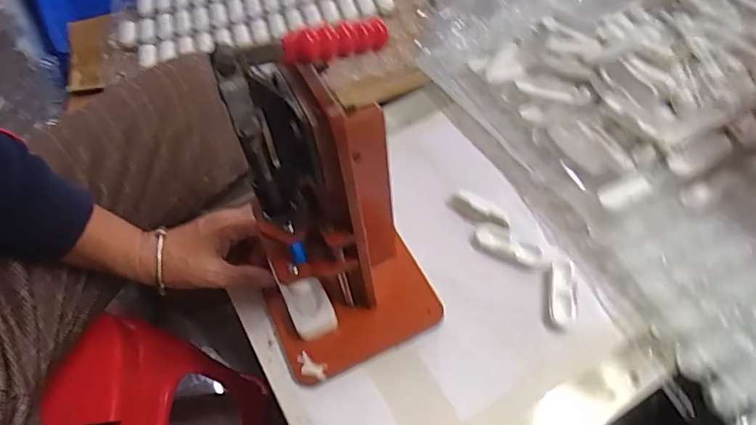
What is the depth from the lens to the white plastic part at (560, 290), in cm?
46.0
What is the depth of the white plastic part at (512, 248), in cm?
49.4
